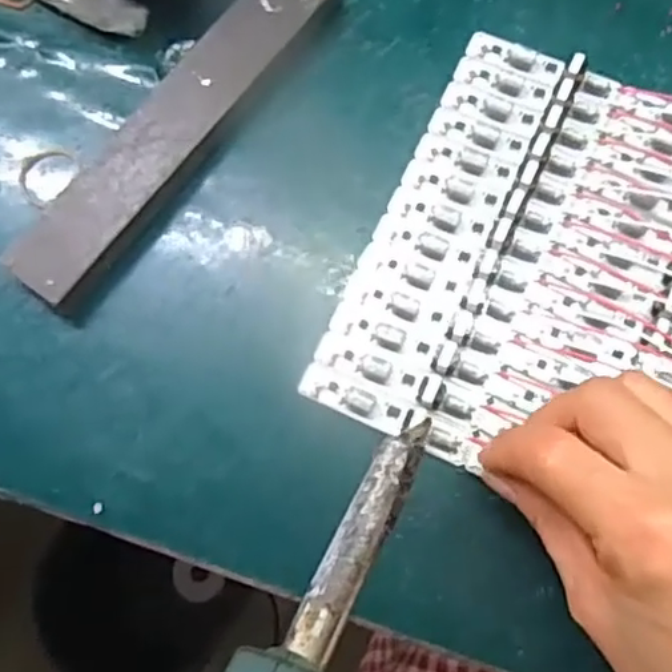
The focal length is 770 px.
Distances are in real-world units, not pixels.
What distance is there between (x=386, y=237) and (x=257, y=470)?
11.4 cm

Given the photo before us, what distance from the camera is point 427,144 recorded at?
0.35m

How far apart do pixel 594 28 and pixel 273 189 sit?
172 millimetres

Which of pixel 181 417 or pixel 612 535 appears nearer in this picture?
pixel 612 535

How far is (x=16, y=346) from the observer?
344 mm

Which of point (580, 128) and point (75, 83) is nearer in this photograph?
point (580, 128)

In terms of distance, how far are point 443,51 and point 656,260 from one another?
0.14 metres

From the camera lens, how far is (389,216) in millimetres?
341

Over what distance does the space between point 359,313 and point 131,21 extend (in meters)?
0.18

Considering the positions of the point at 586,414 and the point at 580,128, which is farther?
the point at 580,128

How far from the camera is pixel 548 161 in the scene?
34.0cm

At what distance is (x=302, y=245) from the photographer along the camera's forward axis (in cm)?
34.4

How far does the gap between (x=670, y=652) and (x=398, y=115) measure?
24.6 centimetres

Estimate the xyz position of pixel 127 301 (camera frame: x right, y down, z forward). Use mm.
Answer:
(-90, -15, 341)

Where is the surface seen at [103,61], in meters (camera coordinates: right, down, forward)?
(-0.112, -0.133, 0.378)

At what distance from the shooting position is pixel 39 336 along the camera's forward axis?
345 mm

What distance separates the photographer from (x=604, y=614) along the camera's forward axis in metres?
0.24

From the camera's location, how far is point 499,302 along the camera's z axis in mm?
324

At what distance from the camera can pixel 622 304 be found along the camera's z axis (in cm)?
31.9

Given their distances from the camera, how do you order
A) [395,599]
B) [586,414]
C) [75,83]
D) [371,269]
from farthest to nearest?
[75,83] → [371,269] → [395,599] → [586,414]

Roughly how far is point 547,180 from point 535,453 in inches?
5.63

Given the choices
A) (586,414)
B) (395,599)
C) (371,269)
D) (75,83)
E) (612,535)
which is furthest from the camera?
(75,83)

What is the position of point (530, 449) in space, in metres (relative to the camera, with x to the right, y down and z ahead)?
(0.064, 0.037, 0.251)
